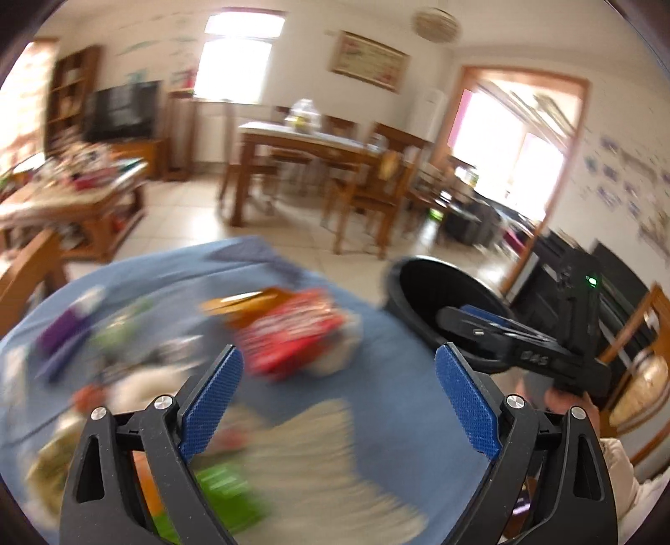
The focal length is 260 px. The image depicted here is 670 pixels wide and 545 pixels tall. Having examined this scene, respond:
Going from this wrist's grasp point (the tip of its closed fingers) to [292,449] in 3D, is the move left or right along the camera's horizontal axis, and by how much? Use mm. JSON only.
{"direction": "left", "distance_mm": 35}

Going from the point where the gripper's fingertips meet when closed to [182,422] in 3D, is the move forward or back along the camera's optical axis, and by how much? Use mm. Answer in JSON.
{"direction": "back", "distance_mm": 71}

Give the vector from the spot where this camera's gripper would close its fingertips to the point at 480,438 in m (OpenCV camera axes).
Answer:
(0.048, 0.017, -0.066)

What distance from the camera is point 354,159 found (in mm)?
1776

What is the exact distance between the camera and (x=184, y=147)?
8.021 feet

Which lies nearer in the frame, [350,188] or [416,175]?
[350,188]

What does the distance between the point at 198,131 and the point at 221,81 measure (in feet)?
2.396

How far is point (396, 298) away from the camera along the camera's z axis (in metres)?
0.363

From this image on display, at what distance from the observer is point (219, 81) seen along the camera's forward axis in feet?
7.534

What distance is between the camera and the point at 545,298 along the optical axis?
3.989ft

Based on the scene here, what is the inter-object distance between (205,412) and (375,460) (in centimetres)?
17.7

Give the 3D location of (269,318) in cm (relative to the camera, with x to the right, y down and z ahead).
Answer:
(-6.8, 3.8, 25.6)

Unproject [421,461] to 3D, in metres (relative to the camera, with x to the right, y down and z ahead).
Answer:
(0.079, 0.166, 0.187)

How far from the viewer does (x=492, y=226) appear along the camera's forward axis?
2965 millimetres

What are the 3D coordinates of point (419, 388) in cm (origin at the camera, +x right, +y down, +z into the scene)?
(9.3, 11.8, 25.8)

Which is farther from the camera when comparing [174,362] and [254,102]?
[254,102]

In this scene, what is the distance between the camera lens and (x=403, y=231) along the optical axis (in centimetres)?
250.6

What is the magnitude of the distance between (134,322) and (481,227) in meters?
3.471

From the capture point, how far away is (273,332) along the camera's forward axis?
0.241 metres

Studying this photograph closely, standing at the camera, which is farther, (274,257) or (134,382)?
(274,257)

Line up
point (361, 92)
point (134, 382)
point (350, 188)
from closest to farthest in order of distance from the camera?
point (134, 382), point (350, 188), point (361, 92)

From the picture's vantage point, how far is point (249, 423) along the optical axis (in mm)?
189

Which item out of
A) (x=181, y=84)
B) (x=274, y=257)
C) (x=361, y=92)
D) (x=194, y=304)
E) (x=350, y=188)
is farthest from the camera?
(x=361, y=92)

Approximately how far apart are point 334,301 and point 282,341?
0.409ft

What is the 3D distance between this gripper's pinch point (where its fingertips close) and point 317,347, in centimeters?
12.6

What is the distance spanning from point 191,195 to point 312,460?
270.8cm

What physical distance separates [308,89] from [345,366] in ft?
11.515
